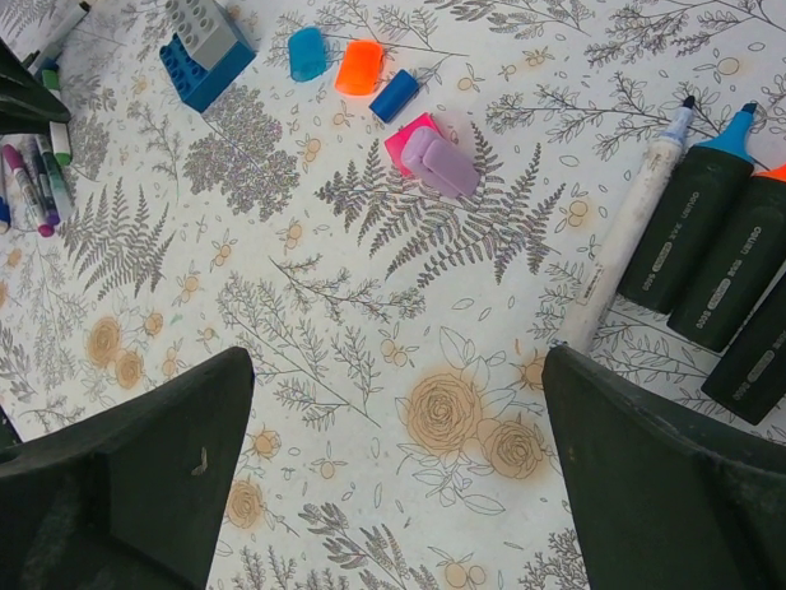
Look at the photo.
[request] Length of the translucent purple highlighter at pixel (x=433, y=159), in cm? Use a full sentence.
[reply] The estimate for the length of the translucent purple highlighter at pixel (x=433, y=159) is 5 cm.
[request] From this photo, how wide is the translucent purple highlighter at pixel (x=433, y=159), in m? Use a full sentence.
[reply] The translucent purple highlighter at pixel (x=433, y=159) measures 0.02 m across.
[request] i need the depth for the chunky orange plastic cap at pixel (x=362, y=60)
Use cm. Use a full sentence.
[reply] The range from the camera to the chunky orange plastic cap at pixel (x=362, y=60) is 35 cm.
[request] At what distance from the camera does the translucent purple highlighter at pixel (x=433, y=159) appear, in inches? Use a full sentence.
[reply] The z-distance from the camera to the translucent purple highlighter at pixel (x=433, y=159) is 11 in.
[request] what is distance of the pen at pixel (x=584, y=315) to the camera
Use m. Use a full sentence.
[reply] The pen at pixel (x=584, y=315) appears at a camera distance of 0.25 m.
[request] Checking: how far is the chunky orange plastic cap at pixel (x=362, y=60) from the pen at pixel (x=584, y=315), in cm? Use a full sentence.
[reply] The distance from the chunky orange plastic cap at pixel (x=362, y=60) to the pen at pixel (x=584, y=315) is 22 cm.
